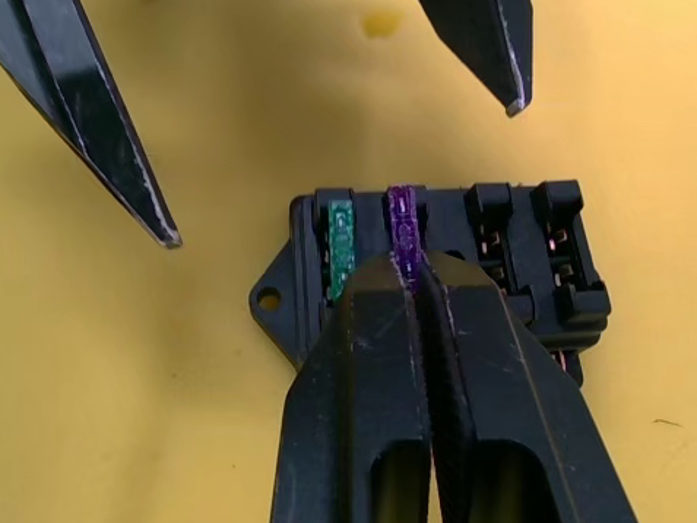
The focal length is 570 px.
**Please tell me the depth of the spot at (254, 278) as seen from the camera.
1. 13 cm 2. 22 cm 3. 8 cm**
1

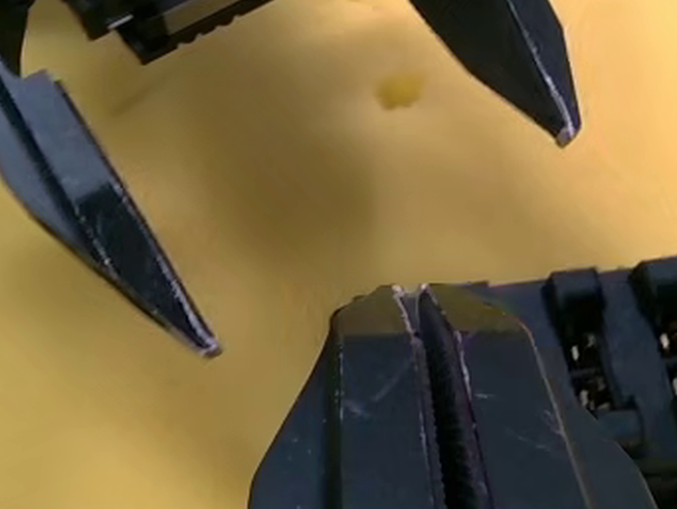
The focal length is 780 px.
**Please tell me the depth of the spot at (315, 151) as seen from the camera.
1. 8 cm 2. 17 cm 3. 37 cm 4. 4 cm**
2

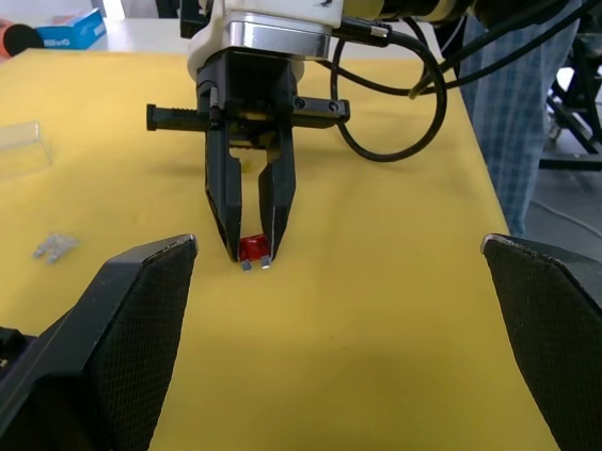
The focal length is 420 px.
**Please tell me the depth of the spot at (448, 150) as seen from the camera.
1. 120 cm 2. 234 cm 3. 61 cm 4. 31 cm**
4

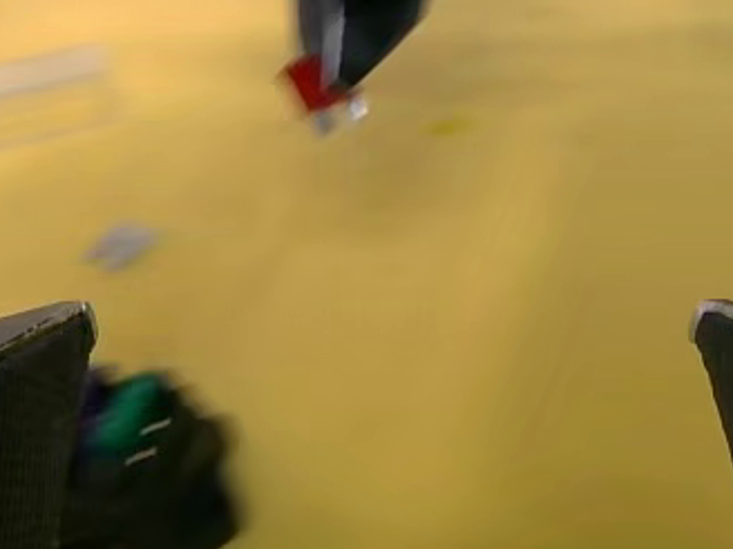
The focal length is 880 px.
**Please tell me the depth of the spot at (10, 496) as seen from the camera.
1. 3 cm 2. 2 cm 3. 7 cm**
3

